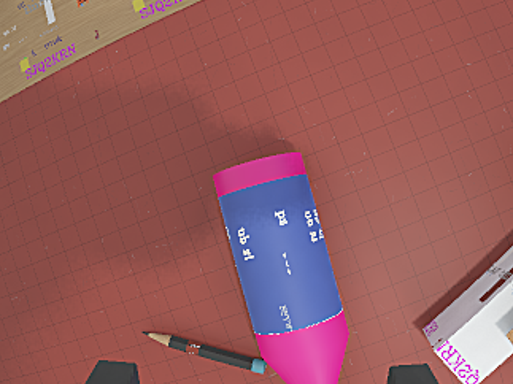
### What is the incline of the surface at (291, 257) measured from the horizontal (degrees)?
20 deg

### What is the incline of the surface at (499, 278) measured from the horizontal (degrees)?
90 deg

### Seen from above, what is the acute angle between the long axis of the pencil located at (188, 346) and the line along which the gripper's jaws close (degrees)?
12 deg

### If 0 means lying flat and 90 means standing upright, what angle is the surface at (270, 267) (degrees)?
6 deg

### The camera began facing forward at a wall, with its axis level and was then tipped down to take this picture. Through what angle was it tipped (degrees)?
79 deg

